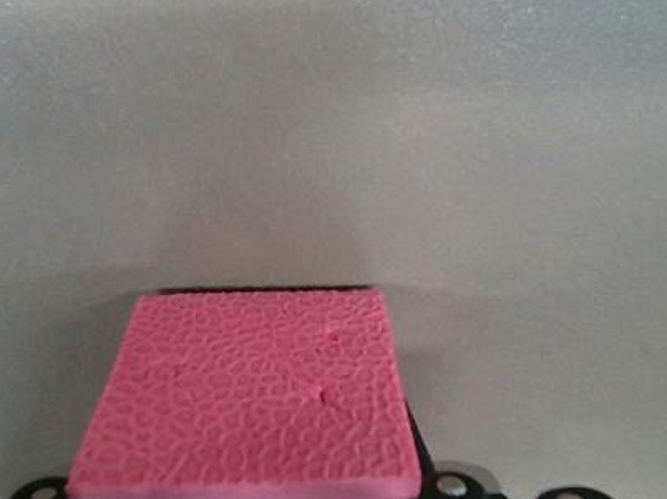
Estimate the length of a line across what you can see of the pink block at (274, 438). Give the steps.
True span ≈ 5.5 cm
Opposite edges: (85, 438), (410, 438)
Span in pixels = 410 - 85 = 325 px
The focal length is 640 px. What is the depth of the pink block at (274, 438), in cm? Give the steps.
Distance = focal length · true span / span in pixels = 640 · 5.5 / 325 = 10.8 cm
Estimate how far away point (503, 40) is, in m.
0.14
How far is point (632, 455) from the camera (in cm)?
17.5
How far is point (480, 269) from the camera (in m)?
0.16
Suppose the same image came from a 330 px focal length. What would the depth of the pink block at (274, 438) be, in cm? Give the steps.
Distance = focal length · true span / span in pixels = 330 · 5.5 / 325 = 5.6 cm
